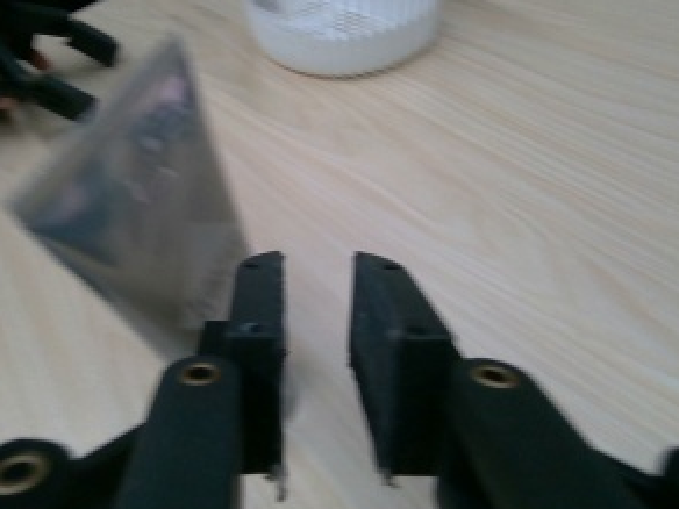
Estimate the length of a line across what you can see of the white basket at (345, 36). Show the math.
Real span ≈ 12.8 cm
Edge pixels: (252, 26), (436, 26)
Span in pixels = 436 - 252 = 184 px
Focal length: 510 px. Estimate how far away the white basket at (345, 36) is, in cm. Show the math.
Depth = focal length · real span / span in pixels = 510 · 12.8 / 184 = 35.5 cm
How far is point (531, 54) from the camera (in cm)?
33.2
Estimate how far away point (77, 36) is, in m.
0.416
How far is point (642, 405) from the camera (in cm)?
18.5
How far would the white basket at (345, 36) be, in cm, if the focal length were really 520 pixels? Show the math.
Depth = focal length · real span / span in pixels = 520 · 12.8 / 184 = 36.2 cm
